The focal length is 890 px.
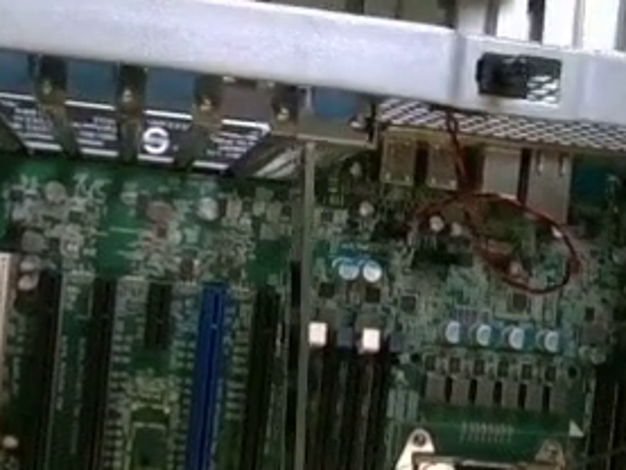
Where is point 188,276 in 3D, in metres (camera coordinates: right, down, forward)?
(-0.048, 0.016, 0.342)

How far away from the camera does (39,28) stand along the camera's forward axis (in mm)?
184

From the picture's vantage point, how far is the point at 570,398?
374 millimetres

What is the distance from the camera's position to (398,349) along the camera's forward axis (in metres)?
0.342

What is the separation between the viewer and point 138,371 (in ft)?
1.108

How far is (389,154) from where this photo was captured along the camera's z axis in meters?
0.344

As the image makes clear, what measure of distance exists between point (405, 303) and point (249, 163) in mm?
95

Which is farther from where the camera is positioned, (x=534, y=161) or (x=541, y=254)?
(x=541, y=254)

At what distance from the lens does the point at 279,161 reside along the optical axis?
0.296 metres

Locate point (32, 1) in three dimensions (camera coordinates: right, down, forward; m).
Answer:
(-0.059, -0.049, 0.184)

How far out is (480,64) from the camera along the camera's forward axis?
0.208 metres

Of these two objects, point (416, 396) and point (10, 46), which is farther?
point (416, 396)

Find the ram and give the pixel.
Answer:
(301, 331)

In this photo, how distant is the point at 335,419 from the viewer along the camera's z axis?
350 millimetres

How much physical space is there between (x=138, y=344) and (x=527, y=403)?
6.18 inches

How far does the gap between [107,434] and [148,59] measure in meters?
0.189

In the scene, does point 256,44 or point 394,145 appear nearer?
point 256,44

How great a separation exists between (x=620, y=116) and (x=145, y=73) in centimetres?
11.3
